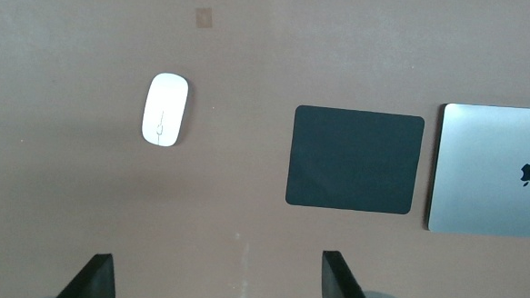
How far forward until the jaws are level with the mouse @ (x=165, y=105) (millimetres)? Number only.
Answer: 376
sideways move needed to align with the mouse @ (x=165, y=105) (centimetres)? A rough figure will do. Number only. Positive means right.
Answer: -11
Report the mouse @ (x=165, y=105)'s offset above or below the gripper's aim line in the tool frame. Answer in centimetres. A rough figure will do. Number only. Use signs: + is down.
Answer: -6
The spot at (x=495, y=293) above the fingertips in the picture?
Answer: no
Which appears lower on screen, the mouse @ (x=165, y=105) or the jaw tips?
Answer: the jaw tips
